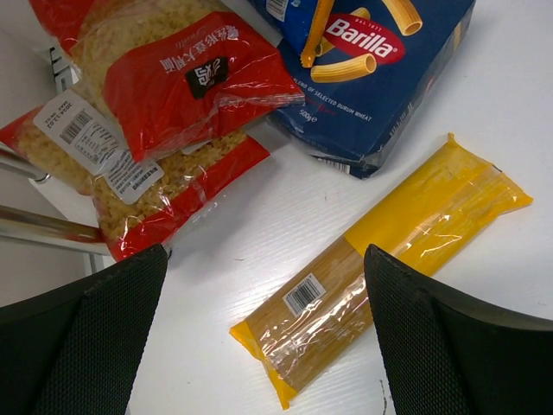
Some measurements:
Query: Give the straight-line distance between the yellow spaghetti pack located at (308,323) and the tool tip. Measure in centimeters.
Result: 18.9 cm
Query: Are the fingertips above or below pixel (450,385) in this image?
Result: above
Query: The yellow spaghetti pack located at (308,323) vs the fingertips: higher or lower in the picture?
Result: lower
